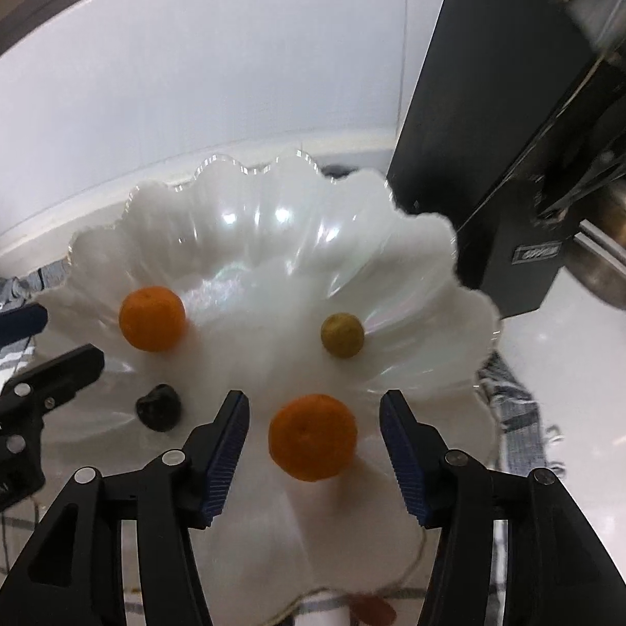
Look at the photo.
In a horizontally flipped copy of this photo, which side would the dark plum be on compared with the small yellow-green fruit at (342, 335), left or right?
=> right
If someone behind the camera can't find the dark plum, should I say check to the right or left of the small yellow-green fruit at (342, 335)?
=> left
